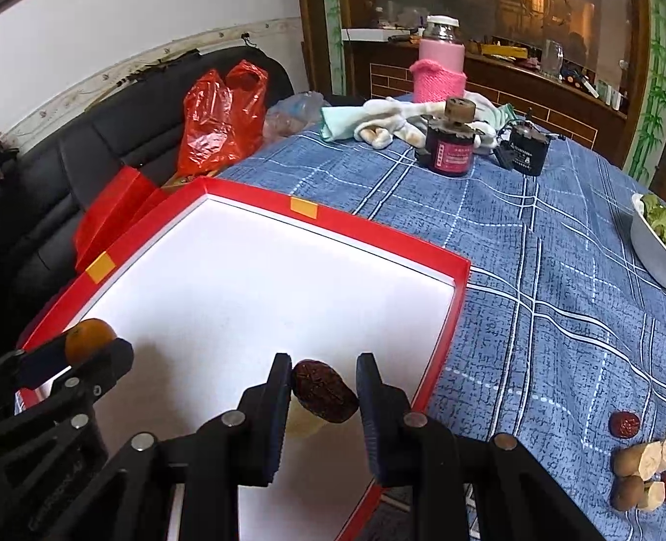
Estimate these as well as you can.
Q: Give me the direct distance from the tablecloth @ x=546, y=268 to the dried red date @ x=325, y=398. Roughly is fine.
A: roughly 22 cm
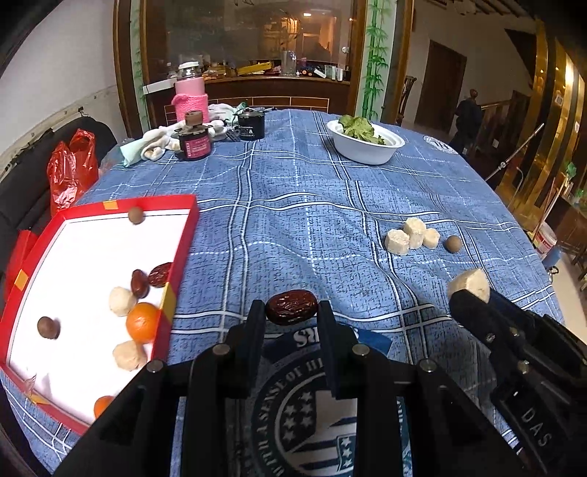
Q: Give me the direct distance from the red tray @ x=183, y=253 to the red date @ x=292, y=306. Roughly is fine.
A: roughly 14 cm
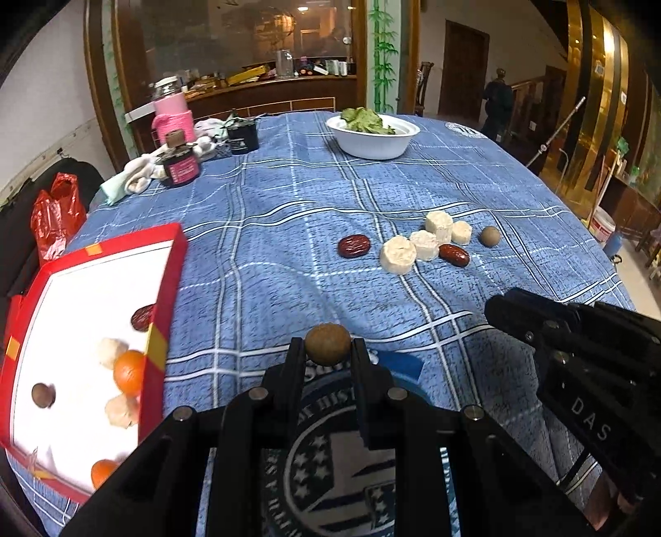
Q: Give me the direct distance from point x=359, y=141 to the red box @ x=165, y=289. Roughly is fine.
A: roughly 31 cm
